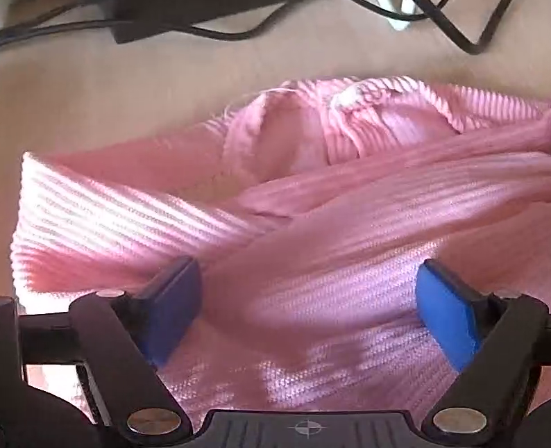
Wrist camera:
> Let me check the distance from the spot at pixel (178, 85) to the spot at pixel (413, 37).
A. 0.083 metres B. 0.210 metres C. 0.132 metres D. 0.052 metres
C
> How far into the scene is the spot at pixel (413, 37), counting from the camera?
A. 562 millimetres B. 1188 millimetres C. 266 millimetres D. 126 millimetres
C
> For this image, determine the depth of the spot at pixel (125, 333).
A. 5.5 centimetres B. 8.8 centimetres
B
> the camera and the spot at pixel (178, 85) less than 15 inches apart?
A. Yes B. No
A
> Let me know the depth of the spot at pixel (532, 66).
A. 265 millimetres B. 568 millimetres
A
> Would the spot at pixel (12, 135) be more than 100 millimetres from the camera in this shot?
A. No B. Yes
B
